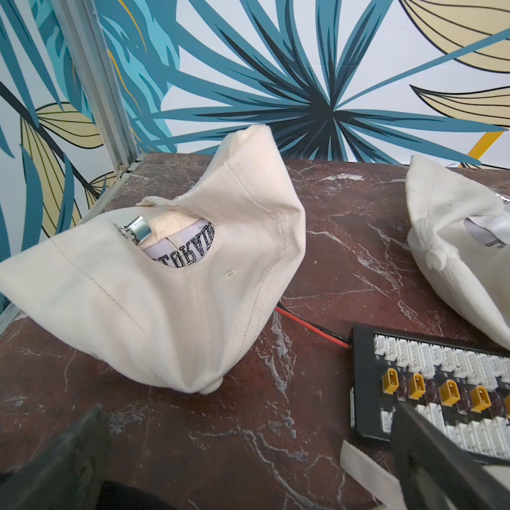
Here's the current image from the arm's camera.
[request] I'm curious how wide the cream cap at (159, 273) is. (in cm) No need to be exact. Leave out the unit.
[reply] 16
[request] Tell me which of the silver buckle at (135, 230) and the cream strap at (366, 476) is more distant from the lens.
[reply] silver buckle
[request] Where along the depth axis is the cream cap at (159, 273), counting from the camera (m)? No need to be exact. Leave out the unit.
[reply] 0.21
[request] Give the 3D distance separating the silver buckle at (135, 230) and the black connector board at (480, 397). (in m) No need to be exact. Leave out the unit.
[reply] 0.26
